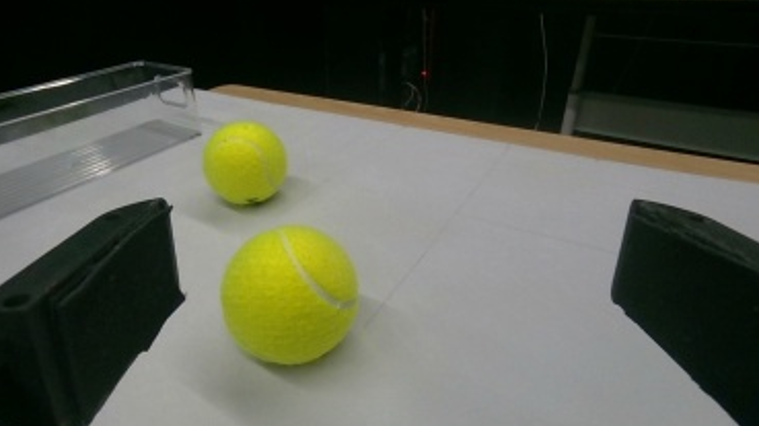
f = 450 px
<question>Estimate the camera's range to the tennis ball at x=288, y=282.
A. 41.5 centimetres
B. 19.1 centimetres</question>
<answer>B</answer>
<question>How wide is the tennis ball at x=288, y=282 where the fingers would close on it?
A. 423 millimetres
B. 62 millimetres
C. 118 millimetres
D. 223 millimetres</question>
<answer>B</answer>
